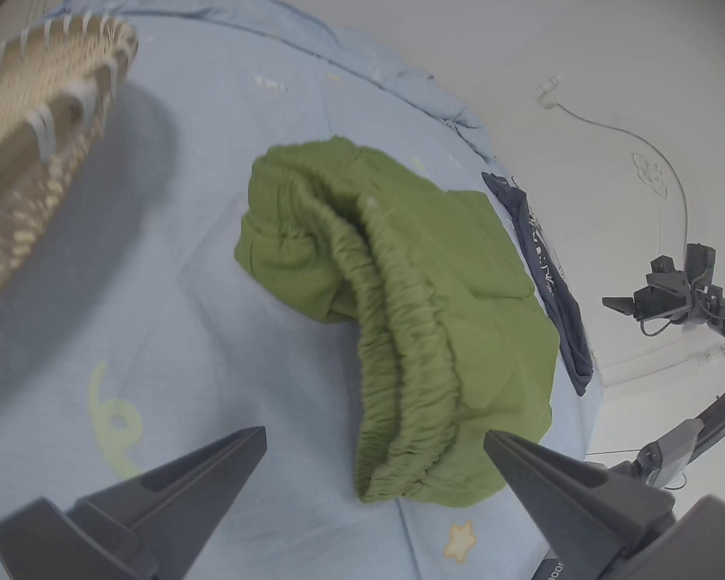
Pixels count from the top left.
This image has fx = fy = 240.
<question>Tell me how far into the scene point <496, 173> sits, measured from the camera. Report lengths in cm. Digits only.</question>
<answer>81.4</answer>
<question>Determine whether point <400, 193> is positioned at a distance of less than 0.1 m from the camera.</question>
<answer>No</answer>
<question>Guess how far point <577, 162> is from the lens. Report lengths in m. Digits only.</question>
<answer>0.739</answer>
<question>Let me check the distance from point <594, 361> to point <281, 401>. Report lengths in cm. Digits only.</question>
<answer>104.4</answer>
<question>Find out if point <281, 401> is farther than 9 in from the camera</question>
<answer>No</answer>
